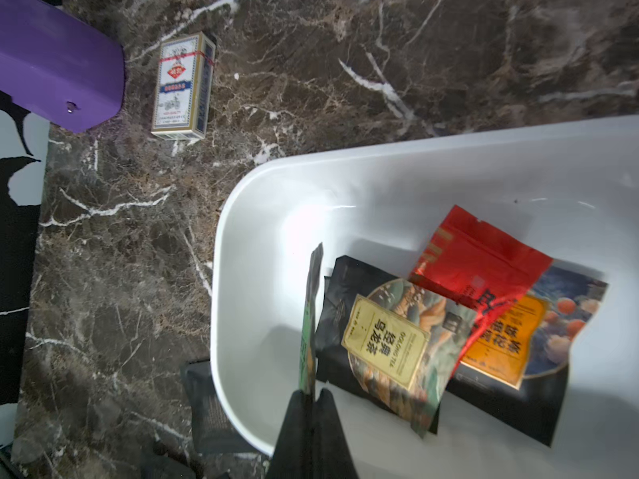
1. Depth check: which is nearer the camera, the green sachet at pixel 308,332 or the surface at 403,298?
Looks like the green sachet at pixel 308,332.
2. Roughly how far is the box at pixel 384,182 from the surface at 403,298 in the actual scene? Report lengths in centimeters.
Straight line: 6.7 centimeters.
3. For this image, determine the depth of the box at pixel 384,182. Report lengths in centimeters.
Its depth is about 16.7 centimeters.
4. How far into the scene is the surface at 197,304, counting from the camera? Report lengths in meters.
Somewhere near 0.263 meters.
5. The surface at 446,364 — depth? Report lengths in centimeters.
I'd say 15.3 centimeters.
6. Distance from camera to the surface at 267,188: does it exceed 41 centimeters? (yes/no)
no
